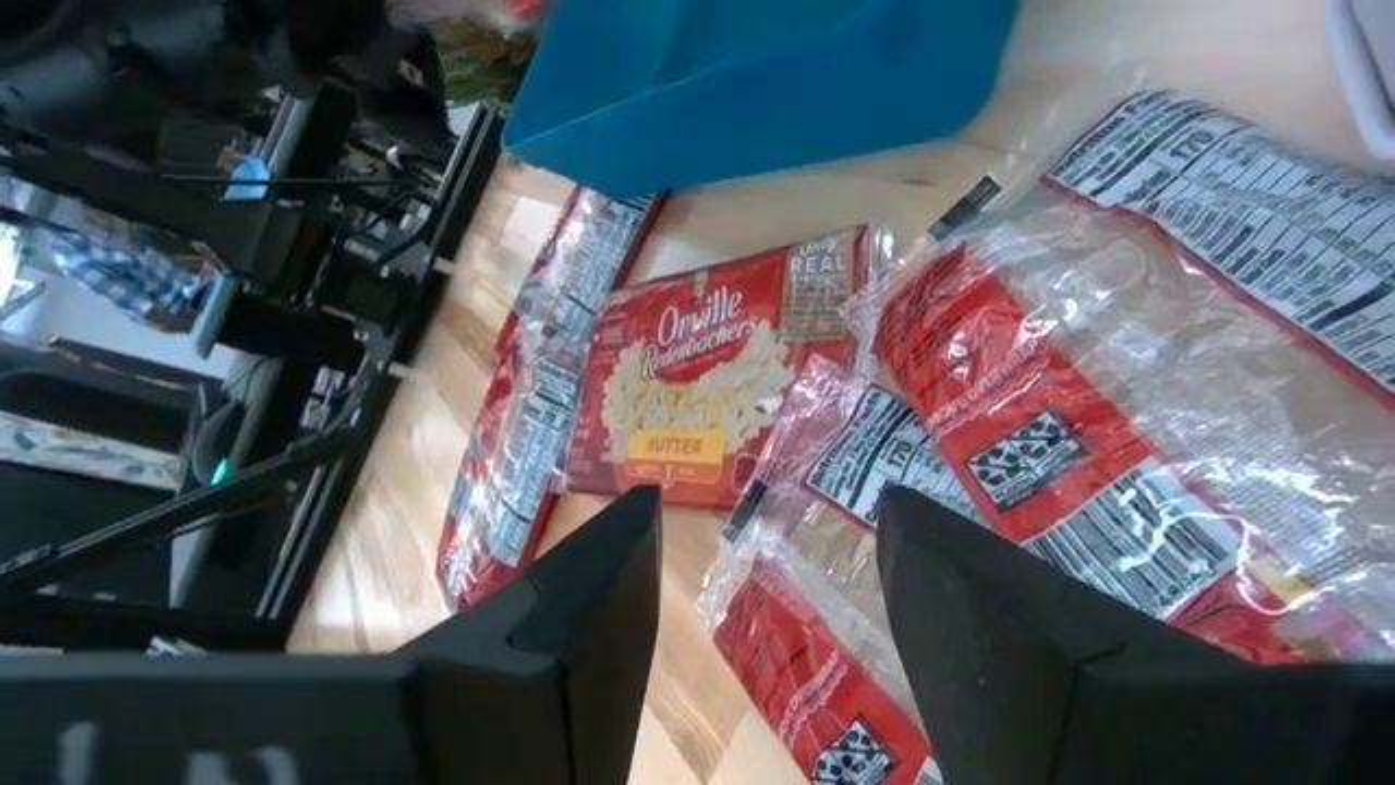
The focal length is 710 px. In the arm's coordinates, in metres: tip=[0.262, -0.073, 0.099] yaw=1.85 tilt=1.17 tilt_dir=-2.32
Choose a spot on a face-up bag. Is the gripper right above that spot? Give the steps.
Face-up bag: pixel (687, 393)
Going straight down, the gripper lands at: (1042, 609)
Offset right in the image ~ -0.116 m
Offset up in the image ~ 0.108 m
Image right, in the arm's axes = (cos(yaw), sin(yaw)) = (cos(1.85), sin(1.85)) = (-0.276, 0.961)
Image up, in the arm's axes = (-sin(yaw), cos(yaw)) = (-0.961, -0.276)
Move = offset right * image right + offset up * image up = -0.116 * (-0.276, 0.961) + 0.108 * (-0.961, -0.276) = (-0.072, -0.141) m
New position = tip + move = (0.262, -0.073) + (-0.072, -0.141) = (0.190, -0.214) m
Distance to move = sqrt((-0.072)**2 + (-0.141)**2) = 0.158 m
Lined up (within 0.02 m)? 0.158 >= 0.02, so no
